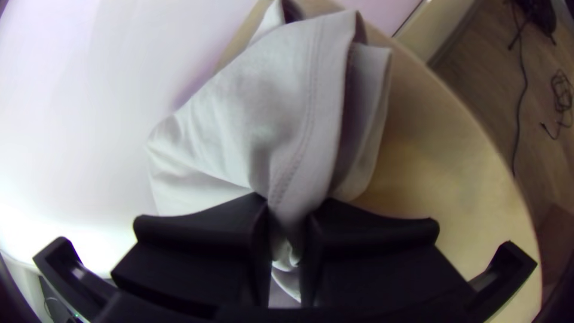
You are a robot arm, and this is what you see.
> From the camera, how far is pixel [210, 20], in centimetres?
20.1
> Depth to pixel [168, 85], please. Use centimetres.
23.7
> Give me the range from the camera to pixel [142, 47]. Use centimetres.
17.8
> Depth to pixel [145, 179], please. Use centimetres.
34.4
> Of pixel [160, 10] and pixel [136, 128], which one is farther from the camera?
pixel [136, 128]
